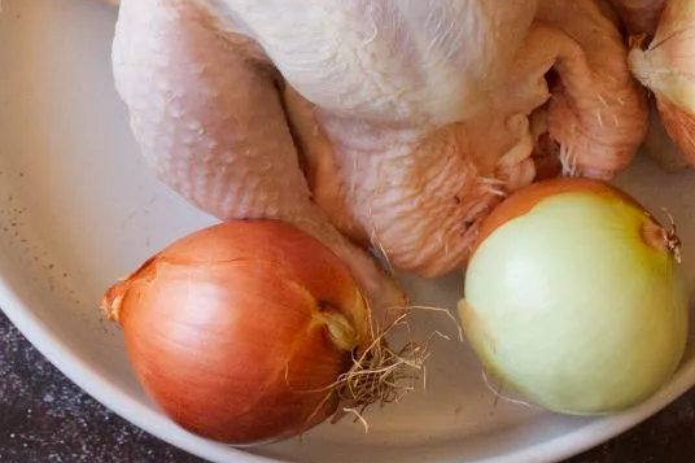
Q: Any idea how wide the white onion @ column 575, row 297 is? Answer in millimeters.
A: 70 mm
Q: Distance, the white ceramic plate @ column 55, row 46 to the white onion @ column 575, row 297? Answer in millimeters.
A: 185 mm
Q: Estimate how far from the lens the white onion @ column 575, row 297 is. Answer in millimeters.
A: 510 mm
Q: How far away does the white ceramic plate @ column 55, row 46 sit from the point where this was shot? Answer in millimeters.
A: 585 mm
